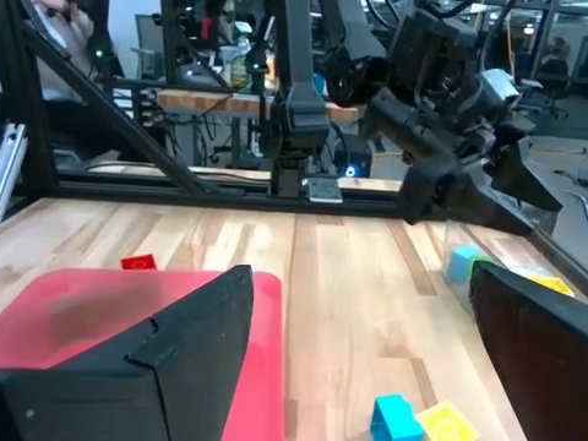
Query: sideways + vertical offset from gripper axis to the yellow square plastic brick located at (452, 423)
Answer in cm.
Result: right 7.1, then down 16.9
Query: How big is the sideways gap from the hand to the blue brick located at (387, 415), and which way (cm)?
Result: right 2.5
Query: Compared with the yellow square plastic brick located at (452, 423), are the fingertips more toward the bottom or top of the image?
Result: top
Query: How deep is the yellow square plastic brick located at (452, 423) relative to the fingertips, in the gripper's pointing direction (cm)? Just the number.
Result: 10.7
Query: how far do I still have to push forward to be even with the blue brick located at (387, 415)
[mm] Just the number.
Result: 101
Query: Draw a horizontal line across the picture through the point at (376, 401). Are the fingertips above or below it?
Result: above
